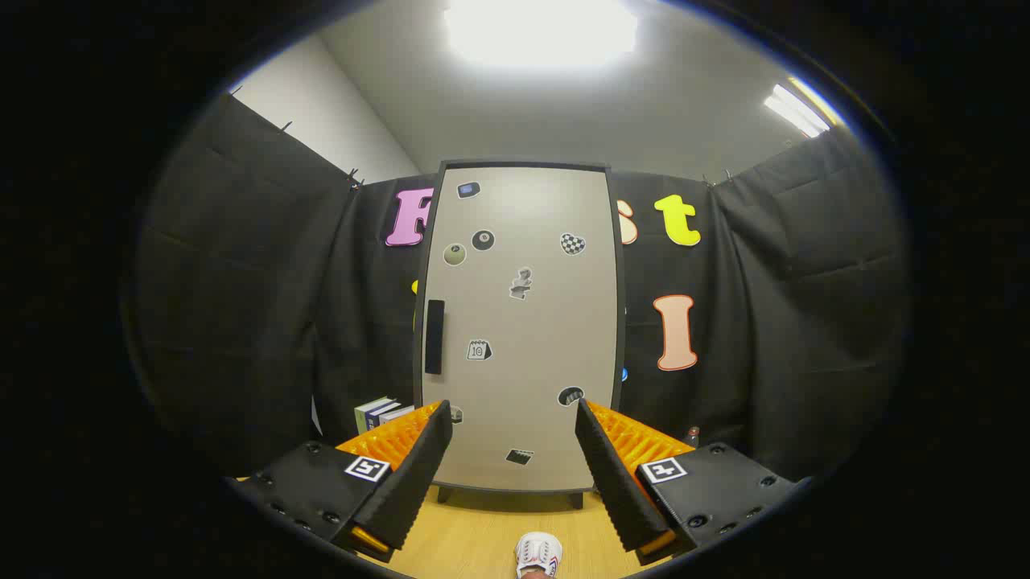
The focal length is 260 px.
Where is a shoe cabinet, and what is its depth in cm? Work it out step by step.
Pixel: (524, 321)
Endpoints: (418, 329), (622, 336)
Apparent span = sqrt((622 - 418)**2 + (336 - 329)**2) = 204 px
Actual span ~ 37.3 cm
Depth = focal length * actual span / apparent span = 260 * 37.3 / 204 = 47.5 cm
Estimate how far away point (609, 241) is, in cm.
47.3
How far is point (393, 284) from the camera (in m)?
0.92
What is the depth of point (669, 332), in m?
0.84
